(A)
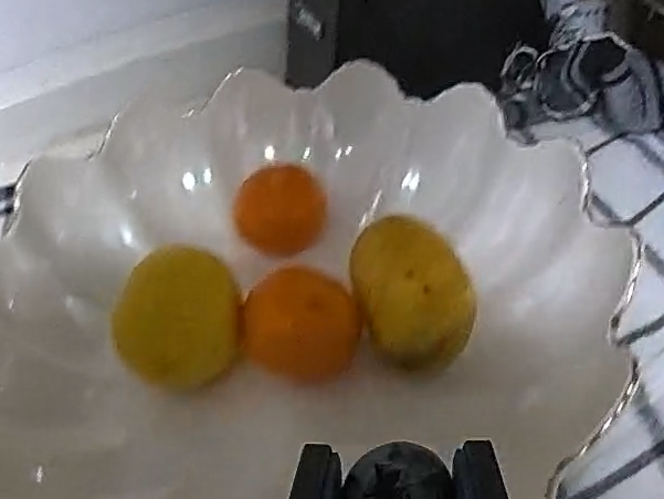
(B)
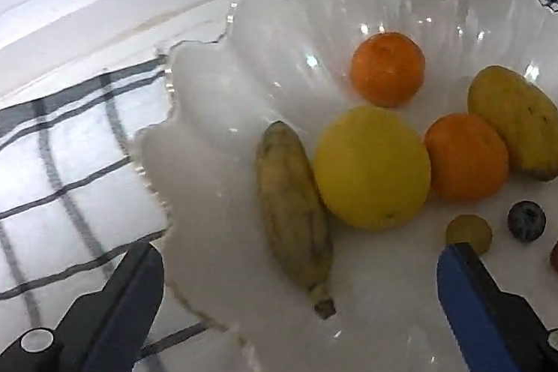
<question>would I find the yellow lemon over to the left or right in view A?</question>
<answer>Left.</answer>
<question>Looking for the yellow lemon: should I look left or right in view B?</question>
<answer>Right.</answer>
